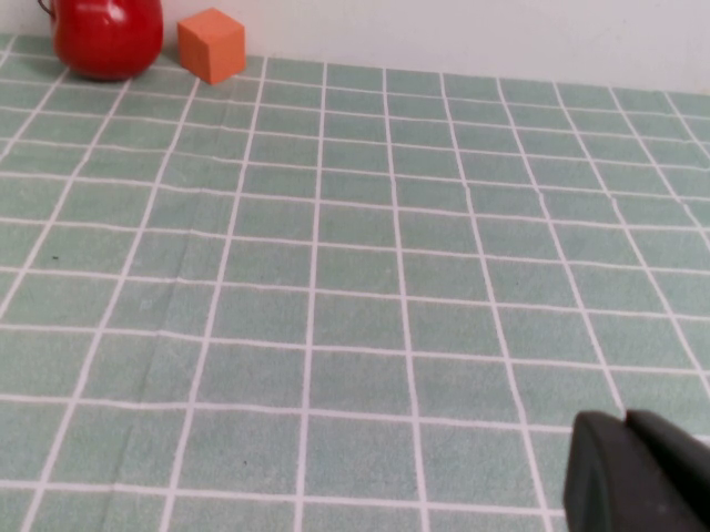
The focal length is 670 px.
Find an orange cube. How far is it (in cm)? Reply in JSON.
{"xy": [211, 38], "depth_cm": 47.7}
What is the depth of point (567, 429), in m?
0.29
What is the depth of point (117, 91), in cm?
47.0
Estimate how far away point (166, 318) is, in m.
0.31
